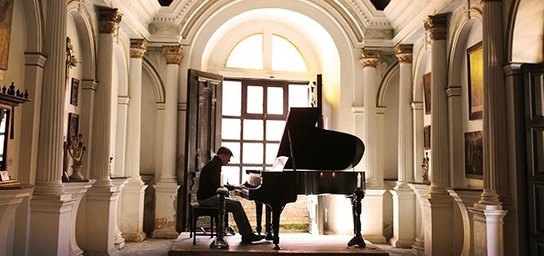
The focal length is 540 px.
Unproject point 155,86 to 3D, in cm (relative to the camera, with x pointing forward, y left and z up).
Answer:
(981, 214, 76)

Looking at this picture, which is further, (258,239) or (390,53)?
(390,53)

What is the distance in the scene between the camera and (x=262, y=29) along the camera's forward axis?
11256 mm

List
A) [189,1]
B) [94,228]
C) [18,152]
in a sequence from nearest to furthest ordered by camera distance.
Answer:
[18,152] → [94,228] → [189,1]

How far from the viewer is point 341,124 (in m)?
10.1

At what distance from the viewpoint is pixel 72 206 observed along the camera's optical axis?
619cm

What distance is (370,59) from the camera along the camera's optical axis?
995cm

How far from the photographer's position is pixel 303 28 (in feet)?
36.2

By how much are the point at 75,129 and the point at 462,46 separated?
17.9ft

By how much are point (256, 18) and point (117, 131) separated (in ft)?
12.8

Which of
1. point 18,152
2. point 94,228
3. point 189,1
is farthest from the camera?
point 189,1

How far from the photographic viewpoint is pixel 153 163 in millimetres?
9940

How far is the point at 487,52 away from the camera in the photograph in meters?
6.10

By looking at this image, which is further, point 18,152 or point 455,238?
point 455,238

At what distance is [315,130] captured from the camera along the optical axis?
25.6ft

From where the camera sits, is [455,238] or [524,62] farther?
[455,238]

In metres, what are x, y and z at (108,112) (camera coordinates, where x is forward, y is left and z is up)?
(7.54, 2.30, 0.22)

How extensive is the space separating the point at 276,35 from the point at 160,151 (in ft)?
11.8

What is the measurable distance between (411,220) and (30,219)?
6119mm

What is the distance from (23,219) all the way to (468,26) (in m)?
5.99

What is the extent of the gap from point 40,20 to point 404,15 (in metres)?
5.84

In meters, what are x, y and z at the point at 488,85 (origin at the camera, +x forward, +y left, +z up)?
(6.05, -2.42, 0.47)

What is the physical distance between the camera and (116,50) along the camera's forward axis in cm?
859
